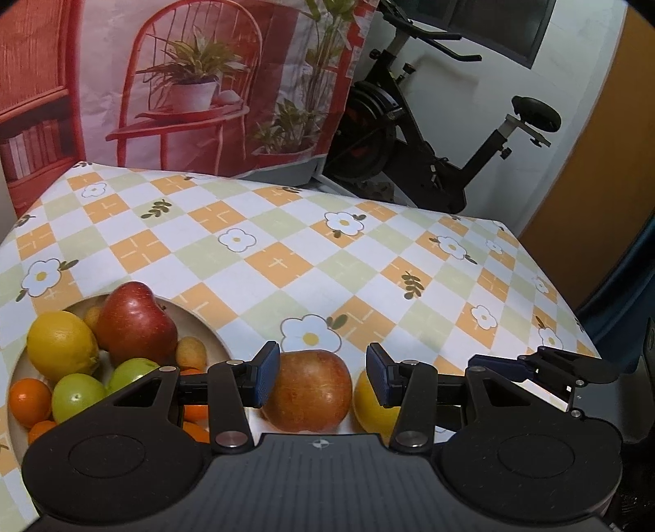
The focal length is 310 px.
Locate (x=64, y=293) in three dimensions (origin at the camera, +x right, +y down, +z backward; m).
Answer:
(-0.250, 0.017, -0.218)

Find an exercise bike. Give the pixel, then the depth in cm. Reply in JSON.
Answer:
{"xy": [409, 135], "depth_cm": 115.1}

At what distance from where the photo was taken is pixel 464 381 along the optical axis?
0.091 m

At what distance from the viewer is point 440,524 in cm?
3.5

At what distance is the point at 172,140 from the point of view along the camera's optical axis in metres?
0.697

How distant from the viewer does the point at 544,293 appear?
1.441 feet

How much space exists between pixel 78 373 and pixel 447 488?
0.683 feet

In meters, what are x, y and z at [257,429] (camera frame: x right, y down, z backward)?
(-0.046, 0.110, -0.196)

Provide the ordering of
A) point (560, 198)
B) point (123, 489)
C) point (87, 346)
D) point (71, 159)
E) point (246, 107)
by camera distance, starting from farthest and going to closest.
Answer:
point (246, 107), point (560, 198), point (71, 159), point (87, 346), point (123, 489)

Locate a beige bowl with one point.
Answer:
(211,327)

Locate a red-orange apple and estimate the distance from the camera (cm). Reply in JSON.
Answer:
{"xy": [307, 397], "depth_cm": 17.5}

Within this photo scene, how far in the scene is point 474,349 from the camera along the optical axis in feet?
1.007

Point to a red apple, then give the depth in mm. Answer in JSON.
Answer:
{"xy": [135, 323], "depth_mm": 169}

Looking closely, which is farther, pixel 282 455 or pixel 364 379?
pixel 364 379

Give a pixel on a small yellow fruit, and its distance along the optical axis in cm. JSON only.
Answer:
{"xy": [190, 352], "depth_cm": 19.9}

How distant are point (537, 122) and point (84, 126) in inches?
52.80

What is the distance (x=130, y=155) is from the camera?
62.3 centimetres

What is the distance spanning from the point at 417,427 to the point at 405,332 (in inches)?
9.76

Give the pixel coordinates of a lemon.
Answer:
(61, 346)

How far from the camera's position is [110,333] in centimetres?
16.5

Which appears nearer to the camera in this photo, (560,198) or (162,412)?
(162,412)

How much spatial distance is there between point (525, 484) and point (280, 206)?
40.6 cm

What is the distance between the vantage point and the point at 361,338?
0.928 ft
